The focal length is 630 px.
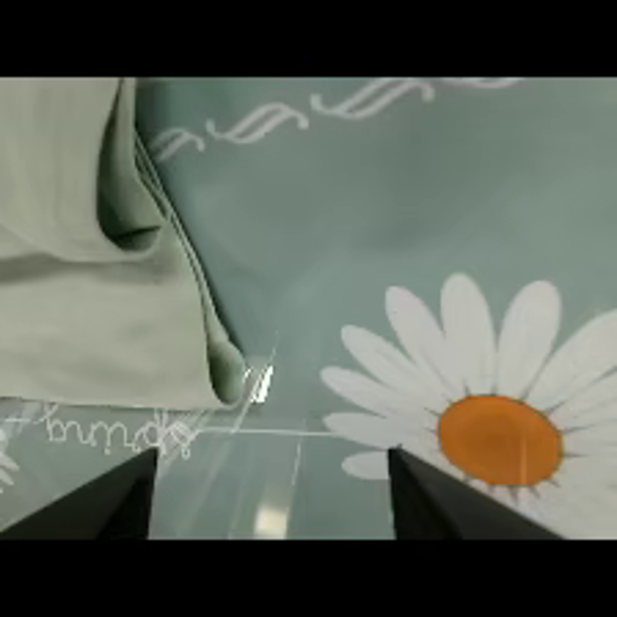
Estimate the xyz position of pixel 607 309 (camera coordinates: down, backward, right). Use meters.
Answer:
(-0.009, -0.169, 0.090)

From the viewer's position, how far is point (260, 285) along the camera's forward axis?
0.702 feet

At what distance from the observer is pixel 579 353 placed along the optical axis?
7.02 inches

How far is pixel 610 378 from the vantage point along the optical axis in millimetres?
178

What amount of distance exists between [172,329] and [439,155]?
12.1 centimetres

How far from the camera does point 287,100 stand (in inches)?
6.94

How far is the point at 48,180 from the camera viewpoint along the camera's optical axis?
0.224 meters

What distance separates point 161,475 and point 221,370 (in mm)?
85

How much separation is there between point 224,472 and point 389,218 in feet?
0.474

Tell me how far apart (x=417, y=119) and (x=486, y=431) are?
0.101 m

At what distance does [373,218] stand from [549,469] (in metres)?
0.099

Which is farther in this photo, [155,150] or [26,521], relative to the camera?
[155,150]

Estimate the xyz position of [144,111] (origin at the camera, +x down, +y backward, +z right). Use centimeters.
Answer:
(-7.3, -19.8, -3.8)

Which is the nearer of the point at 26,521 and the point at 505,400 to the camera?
the point at 26,521

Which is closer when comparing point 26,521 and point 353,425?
point 26,521

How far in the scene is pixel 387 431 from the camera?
224mm

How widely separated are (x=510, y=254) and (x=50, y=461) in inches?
10.44

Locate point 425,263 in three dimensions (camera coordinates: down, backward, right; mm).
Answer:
(-24, -184, 46)

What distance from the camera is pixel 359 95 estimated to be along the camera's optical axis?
6.60 inches

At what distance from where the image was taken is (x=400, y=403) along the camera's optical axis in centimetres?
21.5

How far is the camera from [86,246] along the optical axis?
9.13 inches
